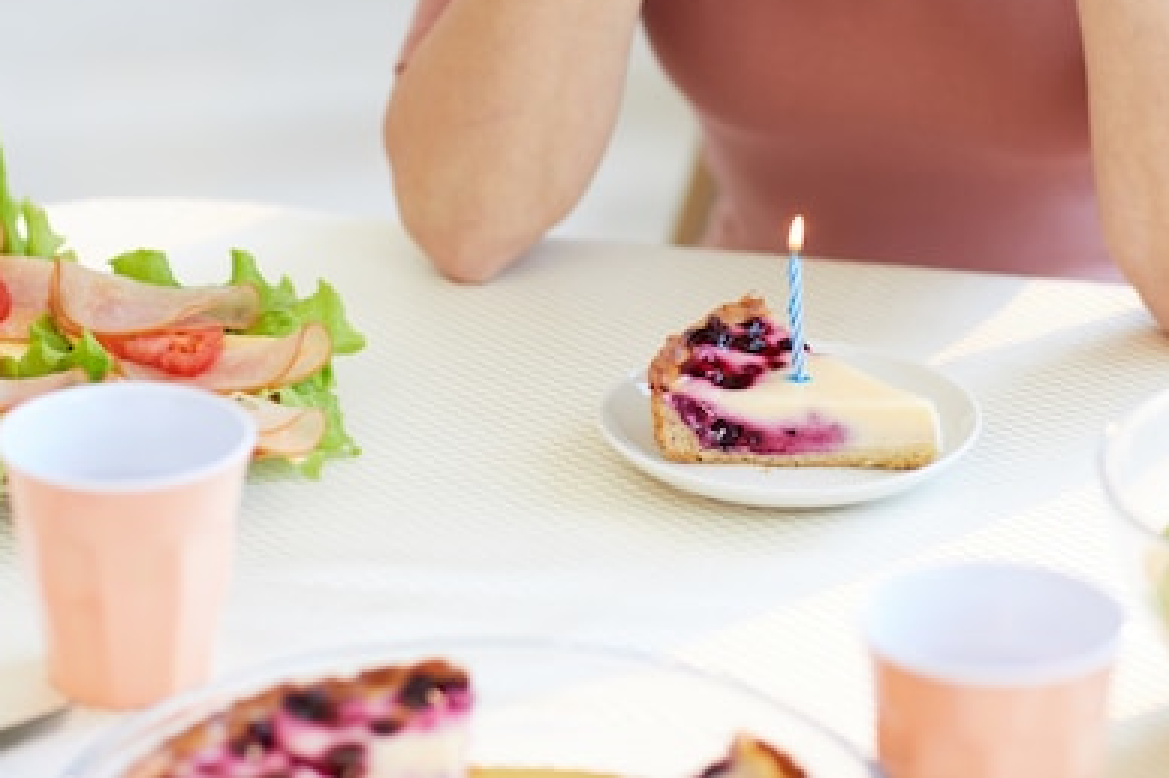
distance camera to the pink plastic cup near (128,532):
1.54 m
the pink plastic cup near (128,532) span across:
0.08 m
real length of the pink plastic cup near (128,532):
0.12 m
range the pink plastic cup near (128,532) to the lit candle near (796,297):
0.37 m
